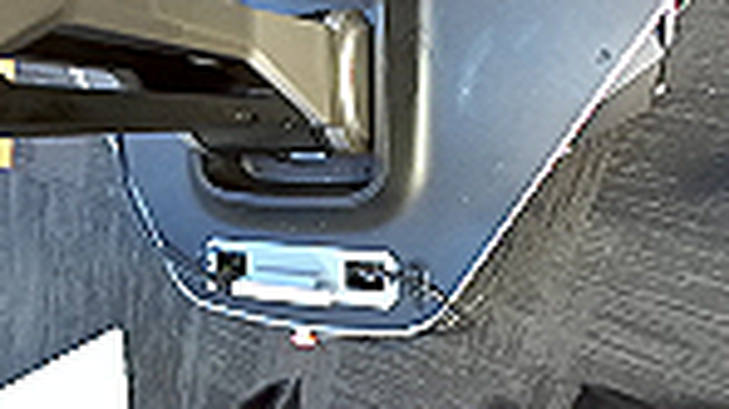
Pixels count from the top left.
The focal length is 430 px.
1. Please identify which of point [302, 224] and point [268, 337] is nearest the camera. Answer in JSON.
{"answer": "point [302, 224]"}
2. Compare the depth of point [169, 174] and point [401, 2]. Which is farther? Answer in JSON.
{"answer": "point [169, 174]"}
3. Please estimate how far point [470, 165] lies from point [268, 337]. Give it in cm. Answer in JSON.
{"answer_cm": 67.0}
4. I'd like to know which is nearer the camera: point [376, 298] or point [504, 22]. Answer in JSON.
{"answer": "point [504, 22]"}
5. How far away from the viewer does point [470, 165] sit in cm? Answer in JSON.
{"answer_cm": 39.6}
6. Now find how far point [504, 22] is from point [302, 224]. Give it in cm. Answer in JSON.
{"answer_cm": 27.4}
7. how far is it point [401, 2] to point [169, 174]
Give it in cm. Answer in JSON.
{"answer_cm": 32.3}
